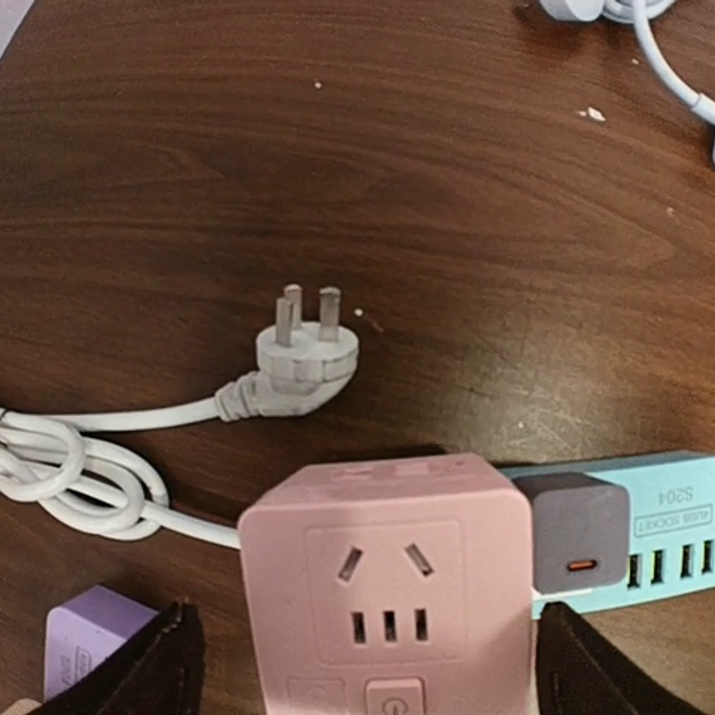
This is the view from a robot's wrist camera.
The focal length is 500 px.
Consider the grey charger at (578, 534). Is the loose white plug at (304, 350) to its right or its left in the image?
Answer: left
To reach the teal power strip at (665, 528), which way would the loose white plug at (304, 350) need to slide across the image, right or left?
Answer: right
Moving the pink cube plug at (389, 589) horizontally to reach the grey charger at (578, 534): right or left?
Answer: right
